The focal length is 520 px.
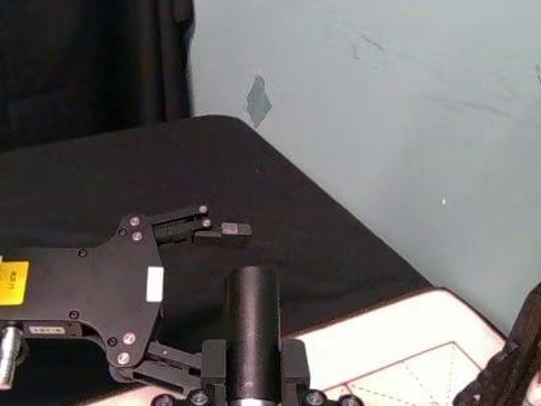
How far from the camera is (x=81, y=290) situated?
0.261 metres

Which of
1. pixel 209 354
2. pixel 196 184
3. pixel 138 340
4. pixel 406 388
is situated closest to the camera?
pixel 209 354

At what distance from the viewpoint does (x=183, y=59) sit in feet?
2.818

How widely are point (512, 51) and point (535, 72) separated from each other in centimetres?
2.2

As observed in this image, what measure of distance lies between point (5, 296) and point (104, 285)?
0.050m

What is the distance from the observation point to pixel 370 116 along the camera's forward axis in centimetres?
51.0

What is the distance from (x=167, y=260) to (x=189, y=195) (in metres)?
0.113

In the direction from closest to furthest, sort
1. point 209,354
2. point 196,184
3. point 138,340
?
point 209,354
point 138,340
point 196,184

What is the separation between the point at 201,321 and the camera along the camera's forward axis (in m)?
0.426

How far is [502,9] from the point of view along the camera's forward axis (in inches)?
14.52

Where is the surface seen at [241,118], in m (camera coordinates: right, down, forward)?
(-0.043, -0.125, 0.754)

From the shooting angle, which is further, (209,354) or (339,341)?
(339,341)

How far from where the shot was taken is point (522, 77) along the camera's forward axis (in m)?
0.368

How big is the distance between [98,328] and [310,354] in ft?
0.644

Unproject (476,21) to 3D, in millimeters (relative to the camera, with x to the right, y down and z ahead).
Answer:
(151, -134, 388)

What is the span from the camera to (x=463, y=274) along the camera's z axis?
453mm

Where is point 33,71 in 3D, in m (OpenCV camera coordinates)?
(-0.365, -0.203, 0.756)

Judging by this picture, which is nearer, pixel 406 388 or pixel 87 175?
pixel 406 388

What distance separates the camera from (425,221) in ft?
1.564

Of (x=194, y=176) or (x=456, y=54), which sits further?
(x=194, y=176)

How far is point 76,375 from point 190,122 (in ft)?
1.479

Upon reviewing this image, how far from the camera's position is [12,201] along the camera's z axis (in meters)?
0.565

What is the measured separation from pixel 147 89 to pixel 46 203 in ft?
1.093
